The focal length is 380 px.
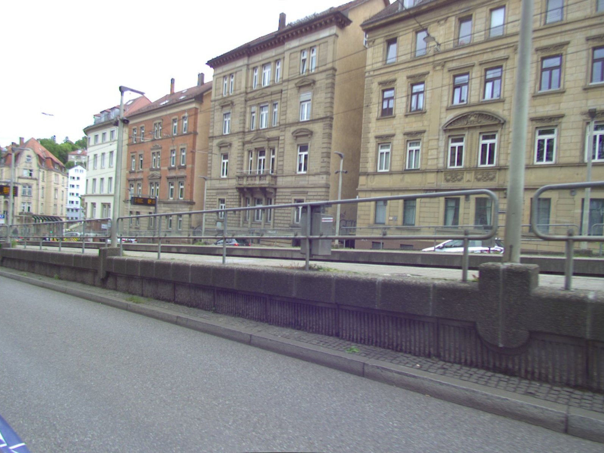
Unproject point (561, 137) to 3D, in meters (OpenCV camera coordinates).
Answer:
(12.69, -4.22, 19.05)

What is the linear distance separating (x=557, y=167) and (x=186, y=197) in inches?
1241

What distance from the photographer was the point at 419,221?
4152 millimetres

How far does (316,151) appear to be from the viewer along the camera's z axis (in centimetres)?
2837

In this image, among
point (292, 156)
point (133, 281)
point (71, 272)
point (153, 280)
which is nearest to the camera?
point (153, 280)

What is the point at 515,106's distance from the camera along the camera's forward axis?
3581mm

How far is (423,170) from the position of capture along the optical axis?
23.1 metres

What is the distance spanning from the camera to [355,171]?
101 feet

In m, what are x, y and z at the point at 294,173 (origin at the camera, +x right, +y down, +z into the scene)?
(-0.62, -4.03, 29.66)

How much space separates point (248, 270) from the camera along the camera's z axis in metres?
5.48

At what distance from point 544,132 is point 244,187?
21.4 meters

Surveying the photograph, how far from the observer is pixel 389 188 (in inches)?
963

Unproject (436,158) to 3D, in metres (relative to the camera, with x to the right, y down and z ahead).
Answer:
(7.94, -3.91, 22.67)

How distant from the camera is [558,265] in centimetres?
986

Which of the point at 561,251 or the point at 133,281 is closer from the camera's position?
the point at 133,281

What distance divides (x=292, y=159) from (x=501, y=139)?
1468cm

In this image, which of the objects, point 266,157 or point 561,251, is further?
point 266,157

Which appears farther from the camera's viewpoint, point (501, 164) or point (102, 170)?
point (102, 170)

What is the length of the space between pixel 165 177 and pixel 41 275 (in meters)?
31.1

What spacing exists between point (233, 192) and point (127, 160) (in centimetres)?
2163

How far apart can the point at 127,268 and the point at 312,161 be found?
2202cm

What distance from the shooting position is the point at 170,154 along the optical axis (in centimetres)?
4106

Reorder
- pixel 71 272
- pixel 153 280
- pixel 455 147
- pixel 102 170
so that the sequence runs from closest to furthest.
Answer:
pixel 153 280 → pixel 71 272 → pixel 455 147 → pixel 102 170
